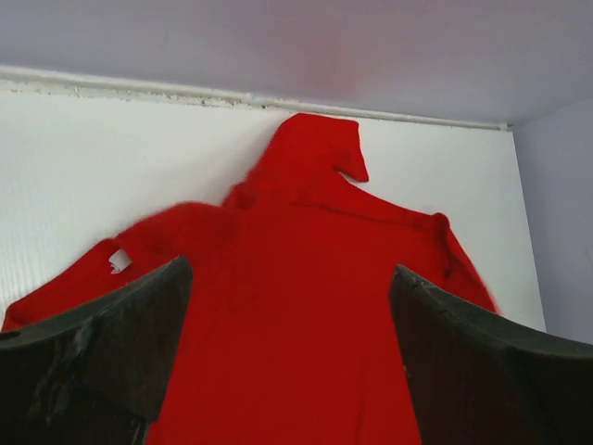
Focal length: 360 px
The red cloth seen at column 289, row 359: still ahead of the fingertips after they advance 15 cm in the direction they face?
No.

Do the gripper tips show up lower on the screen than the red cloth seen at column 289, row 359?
No.

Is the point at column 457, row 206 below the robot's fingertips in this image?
No.

